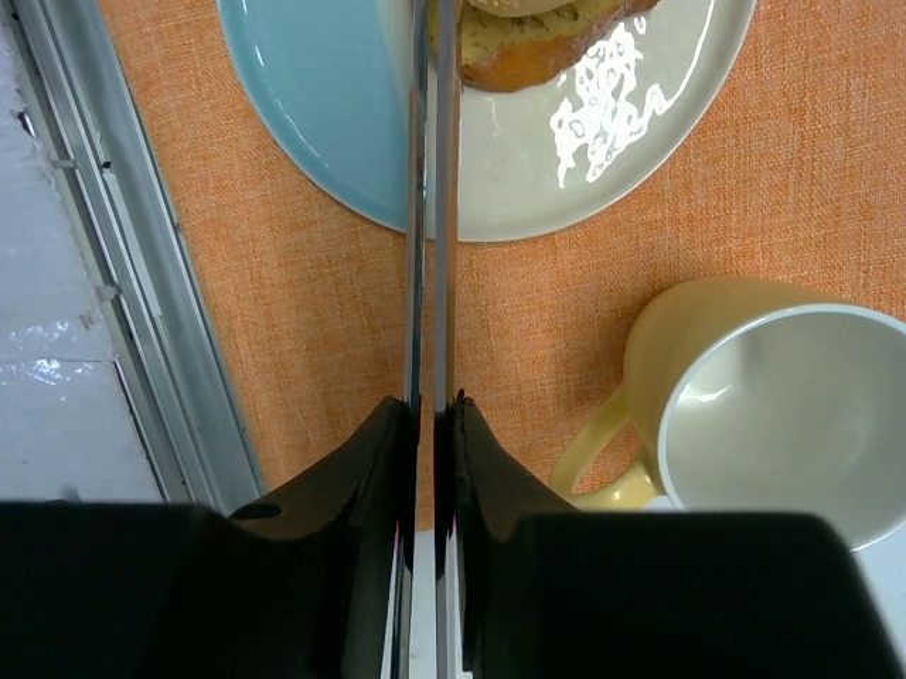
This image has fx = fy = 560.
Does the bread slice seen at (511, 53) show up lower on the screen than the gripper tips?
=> no
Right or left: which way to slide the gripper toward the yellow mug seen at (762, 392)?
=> right
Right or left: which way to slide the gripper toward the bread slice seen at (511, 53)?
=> right
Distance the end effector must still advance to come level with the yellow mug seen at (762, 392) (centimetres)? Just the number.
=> 5.3
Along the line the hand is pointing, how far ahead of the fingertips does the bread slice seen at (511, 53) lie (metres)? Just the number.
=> 0.130
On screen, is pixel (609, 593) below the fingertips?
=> yes
